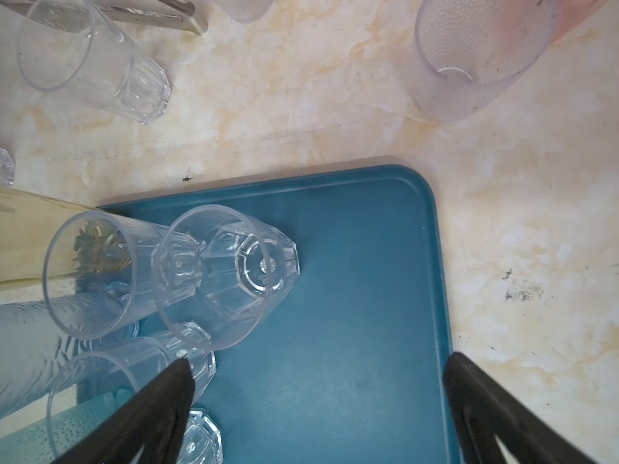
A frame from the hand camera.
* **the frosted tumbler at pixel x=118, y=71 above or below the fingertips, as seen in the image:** above
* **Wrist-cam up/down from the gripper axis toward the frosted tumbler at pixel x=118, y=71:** up
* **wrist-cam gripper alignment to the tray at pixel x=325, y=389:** 0.4 centimetres right, then 14.2 centimetres down
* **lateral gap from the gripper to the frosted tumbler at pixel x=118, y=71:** 18.6 centimetres left
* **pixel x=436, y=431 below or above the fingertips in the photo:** below
